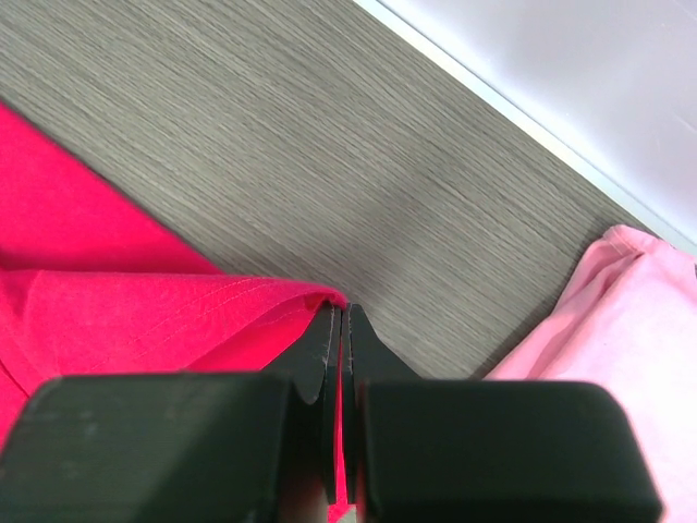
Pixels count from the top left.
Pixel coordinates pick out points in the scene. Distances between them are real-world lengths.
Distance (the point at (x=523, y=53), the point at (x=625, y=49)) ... 5.1 cm
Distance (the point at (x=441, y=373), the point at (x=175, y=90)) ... 22.7 cm
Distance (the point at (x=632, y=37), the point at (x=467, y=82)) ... 8.4 cm
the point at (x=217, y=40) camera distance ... 24.8 cm
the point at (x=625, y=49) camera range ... 21.3 cm
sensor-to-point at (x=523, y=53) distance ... 24.4 cm
